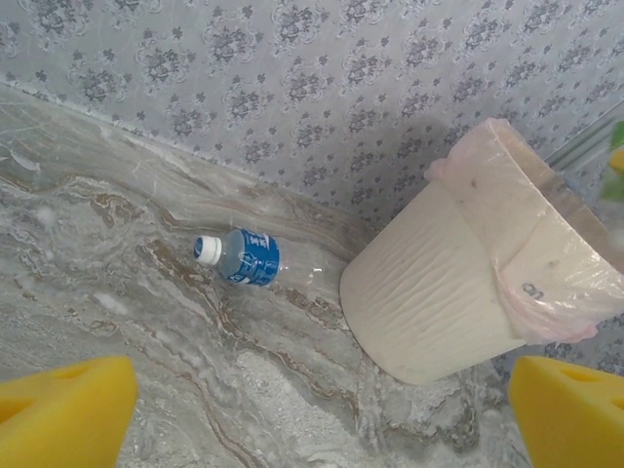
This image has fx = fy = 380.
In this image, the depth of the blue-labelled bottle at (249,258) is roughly 16.7 inches.
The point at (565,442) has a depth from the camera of 2.9 inches.
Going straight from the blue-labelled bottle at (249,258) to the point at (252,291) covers 2.5 inches.
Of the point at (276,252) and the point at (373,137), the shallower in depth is the point at (276,252).
